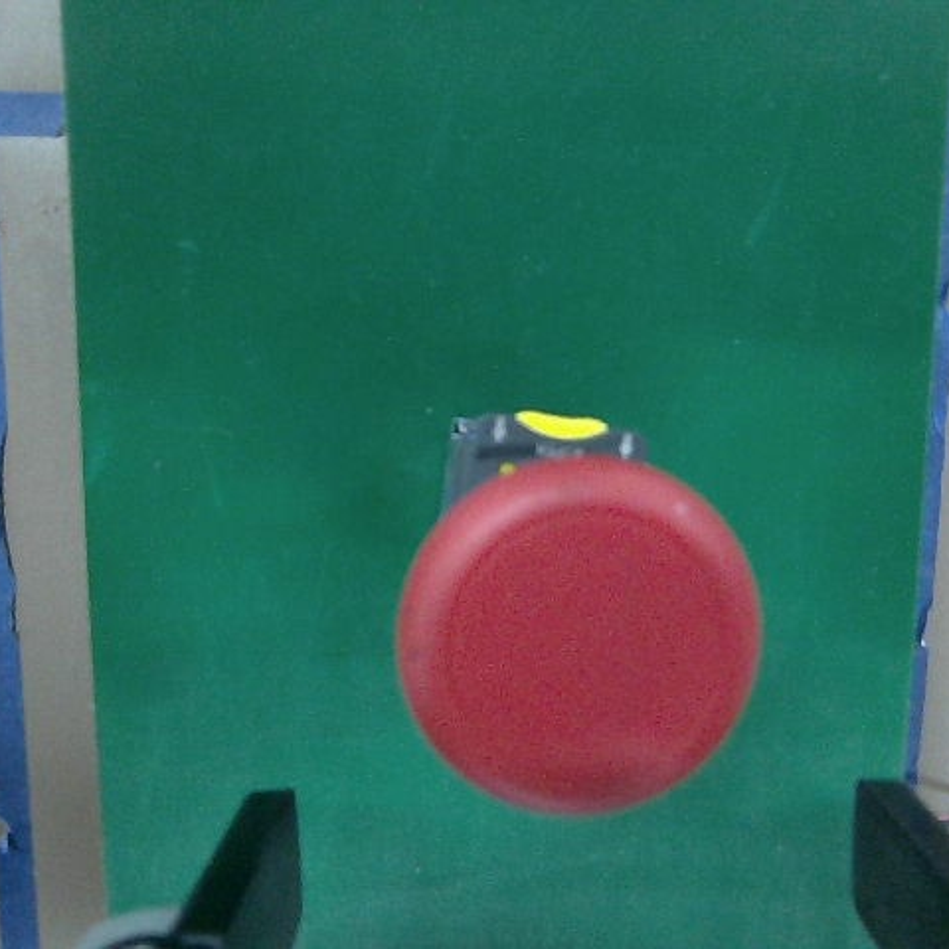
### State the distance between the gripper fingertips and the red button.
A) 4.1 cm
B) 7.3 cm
A)

